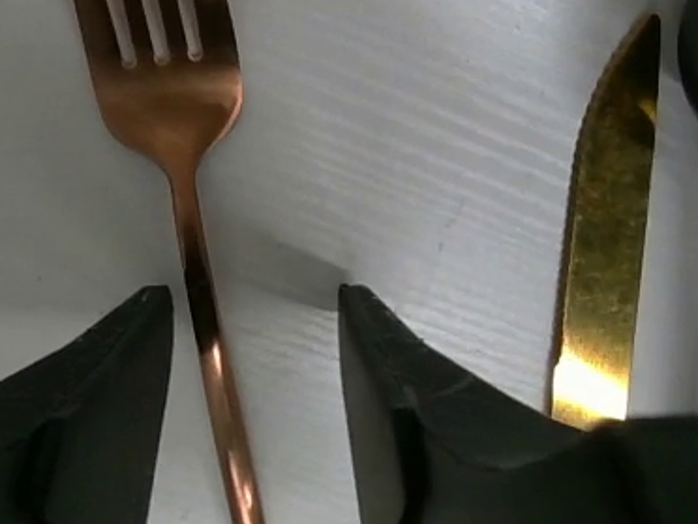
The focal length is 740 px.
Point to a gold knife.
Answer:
(606, 228)

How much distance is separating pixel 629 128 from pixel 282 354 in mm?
83

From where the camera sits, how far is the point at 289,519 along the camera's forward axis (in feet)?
0.581

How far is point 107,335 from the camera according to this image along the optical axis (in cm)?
10.9

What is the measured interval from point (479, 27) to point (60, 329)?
0.335 ft

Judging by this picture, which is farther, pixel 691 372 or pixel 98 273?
pixel 691 372

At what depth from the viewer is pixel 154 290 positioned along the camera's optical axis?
137 mm

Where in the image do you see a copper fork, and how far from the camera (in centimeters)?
(166, 87), 12.7 centimeters

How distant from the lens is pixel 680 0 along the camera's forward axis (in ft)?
0.450

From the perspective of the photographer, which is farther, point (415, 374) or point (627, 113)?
point (627, 113)

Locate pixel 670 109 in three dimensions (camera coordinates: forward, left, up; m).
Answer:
(0.145, -0.061, 0.029)

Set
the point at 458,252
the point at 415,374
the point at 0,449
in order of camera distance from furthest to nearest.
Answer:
the point at 458,252
the point at 415,374
the point at 0,449

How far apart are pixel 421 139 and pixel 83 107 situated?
64 millimetres

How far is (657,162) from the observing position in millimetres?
150

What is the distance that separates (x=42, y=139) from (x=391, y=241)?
0.232 ft

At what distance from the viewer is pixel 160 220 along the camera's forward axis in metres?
0.142

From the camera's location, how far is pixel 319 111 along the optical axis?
0.449 feet

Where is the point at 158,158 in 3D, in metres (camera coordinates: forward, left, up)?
(0.134, 0.036, 0.019)

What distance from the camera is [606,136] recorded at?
0.145m
